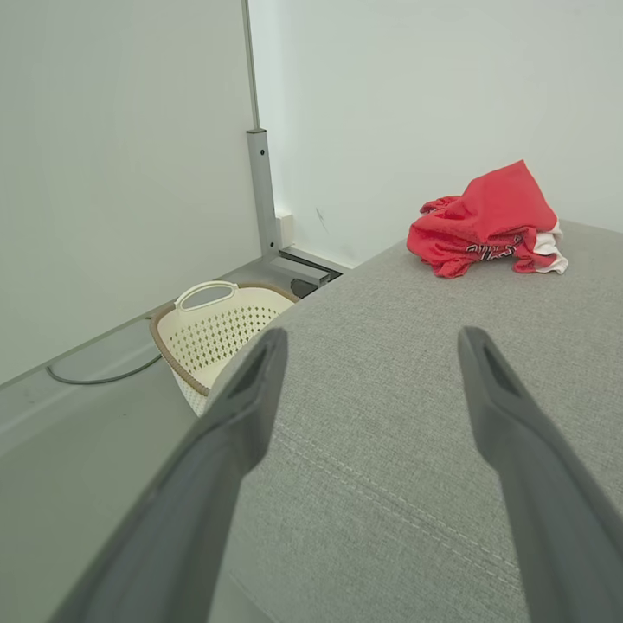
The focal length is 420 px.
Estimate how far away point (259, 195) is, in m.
0.96
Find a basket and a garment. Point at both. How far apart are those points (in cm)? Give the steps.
Basket: at (221, 333), depth ~ 80.9 cm
Garment: at (487, 221), depth ~ 39.7 cm
Offset across the image ~ 41.1 cm
Depth offset = 80.9 - 39.7 = 41.2 cm
Distance = sqrt(offset across the image**2 + depth offset**2) = sqrt(41.1**2 + 41.2**2) = 58.2 cm
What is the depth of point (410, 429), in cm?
26.9
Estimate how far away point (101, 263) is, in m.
0.72
